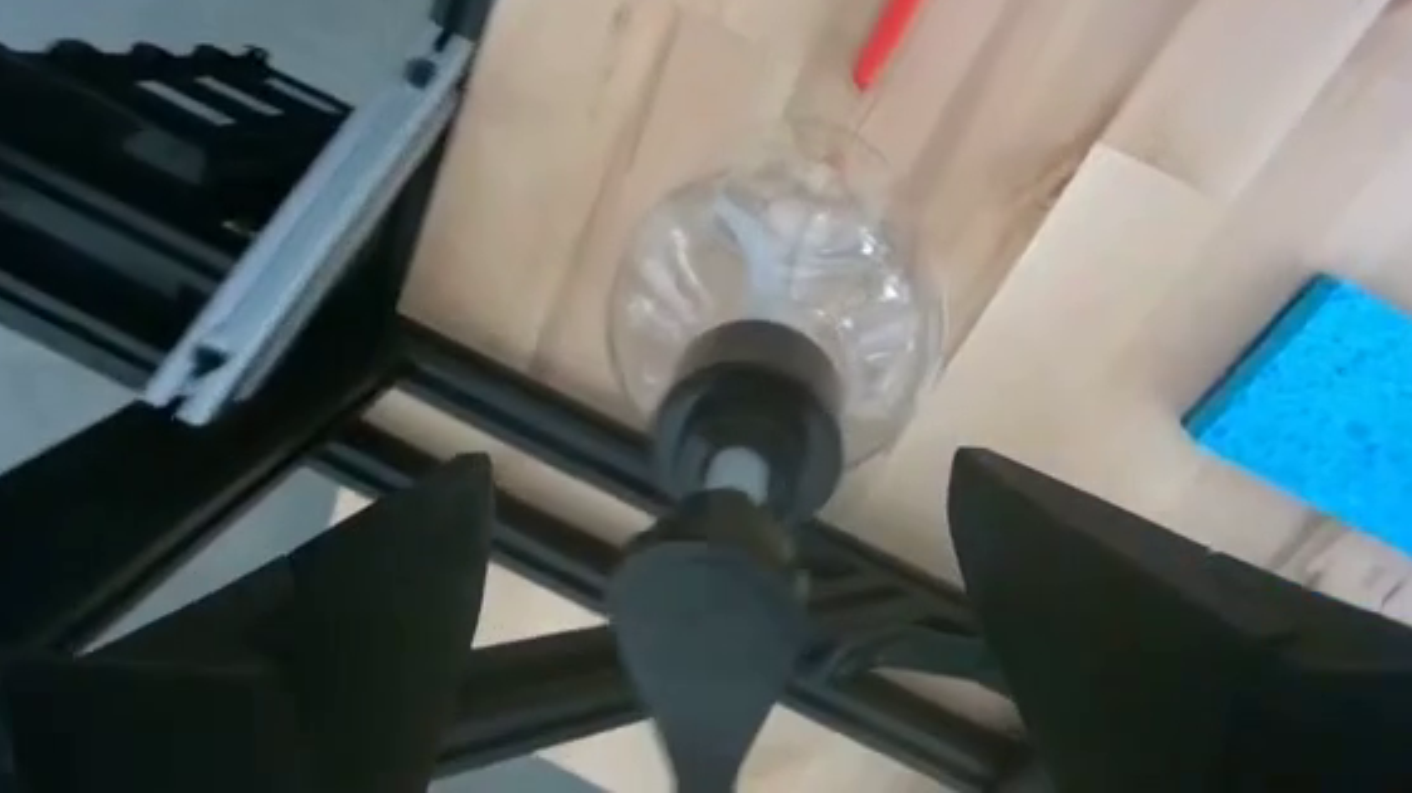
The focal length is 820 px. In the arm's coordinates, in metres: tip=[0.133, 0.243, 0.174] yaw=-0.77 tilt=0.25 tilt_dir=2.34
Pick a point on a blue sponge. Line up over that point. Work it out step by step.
Blue sponge: at (1330, 414)
Where the gripper would land: (729, 483)
Error right in the picture ≈ 0.161 m
Error up in the picture ≈ -0.051 m (measured parallel to the ground, though from here the point appears above the landing spot)
Picture right, in the arm's axes = (cos(yaw), sin(yaw)) = (cos(-0.77), sin(-0.77)) = (0.718, -0.696)
Picture up, in the arm's axes = (-sin(yaw), cos(yaw)) = (0.696, 0.718)
Move = error right × picture right + error up × picture up = 0.161 × (0.718, -0.696) + (-0.051) × (0.696, 0.718) = (0.080, -0.149) m
Target = tip + move = (0.133, 0.243) + (0.080, -0.149) = (0.213, 0.094) m
Length of the move = √(0.080² + (-0.149)²) = 0.169 m
Lined up before the move (within 0.02 m)? 0.169 ≥ 0.02, so no
